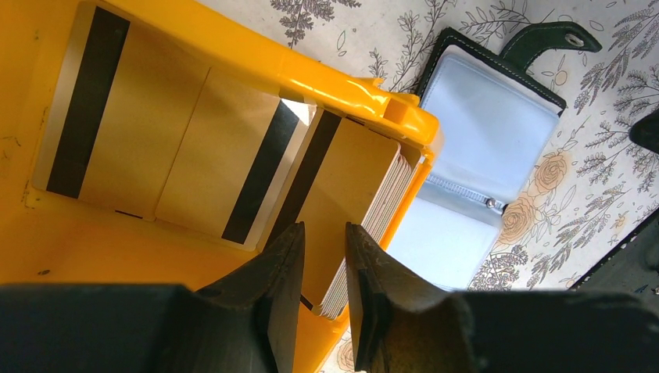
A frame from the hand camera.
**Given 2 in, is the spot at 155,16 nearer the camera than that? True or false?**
False

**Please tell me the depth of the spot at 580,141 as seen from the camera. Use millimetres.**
I'd estimate 232 mm.

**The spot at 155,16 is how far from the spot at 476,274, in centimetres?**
25 cm

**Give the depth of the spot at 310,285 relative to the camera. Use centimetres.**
It's roughly 16 cm from the lens.

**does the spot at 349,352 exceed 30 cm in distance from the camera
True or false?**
False

